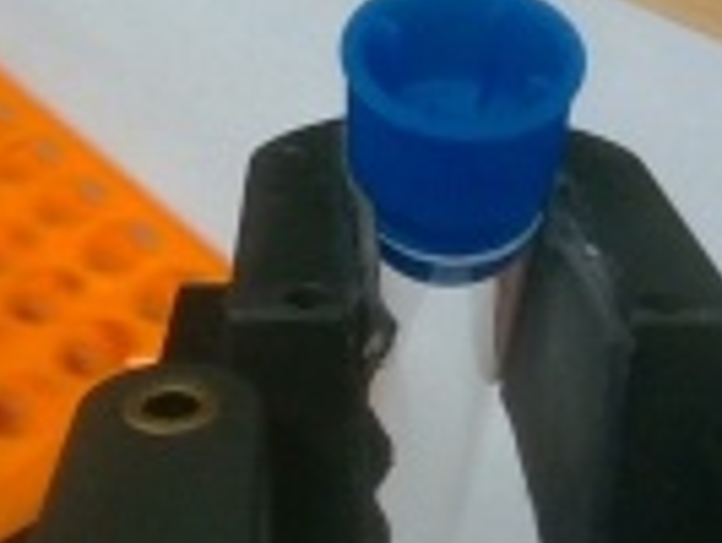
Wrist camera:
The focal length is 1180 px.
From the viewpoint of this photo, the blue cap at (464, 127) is 7.0 centimeters away.
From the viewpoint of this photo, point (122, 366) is 27.4 centimeters away.
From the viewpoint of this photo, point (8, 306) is 28.3 centimeters away.
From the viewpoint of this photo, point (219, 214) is 36.9 centimeters away.
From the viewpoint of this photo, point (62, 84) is 41.5 centimeters away.
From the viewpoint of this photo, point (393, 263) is 8.0 centimeters away.
